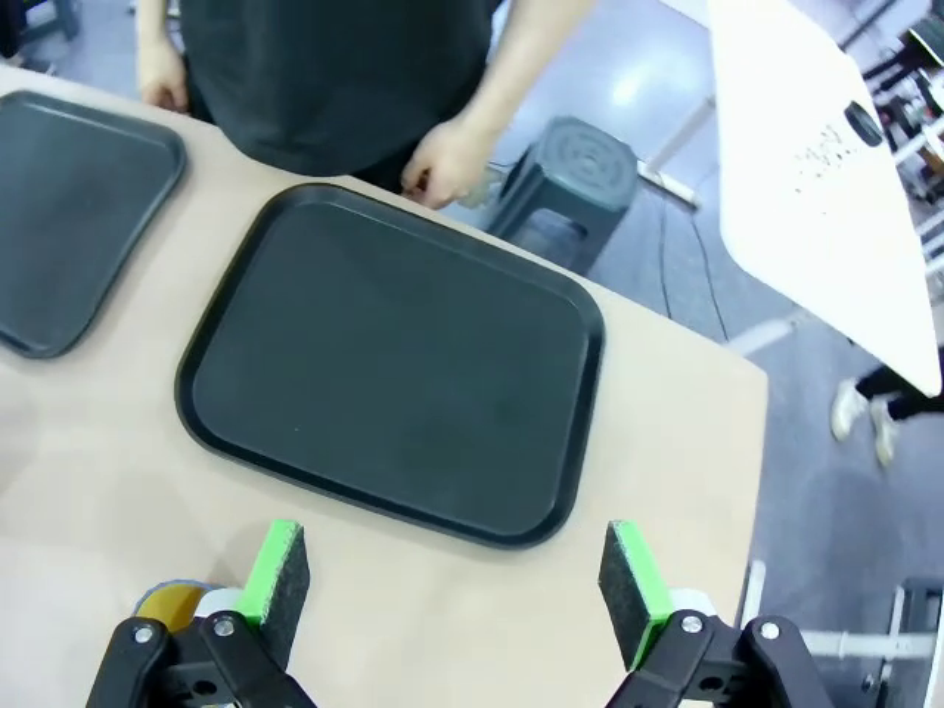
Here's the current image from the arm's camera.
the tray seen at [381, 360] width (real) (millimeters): 346
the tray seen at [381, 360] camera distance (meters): 0.446
